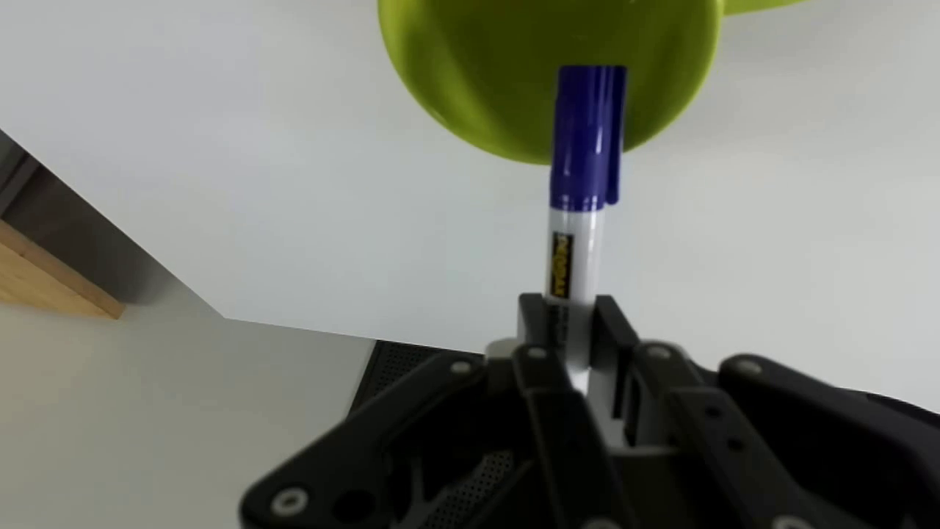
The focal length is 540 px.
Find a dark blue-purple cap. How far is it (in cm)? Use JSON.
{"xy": [592, 85], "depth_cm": 13.6}
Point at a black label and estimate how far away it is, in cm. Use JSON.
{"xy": [562, 239], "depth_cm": 15.1}
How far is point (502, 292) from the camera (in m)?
0.434
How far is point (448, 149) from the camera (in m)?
0.315
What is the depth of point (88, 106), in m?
0.370
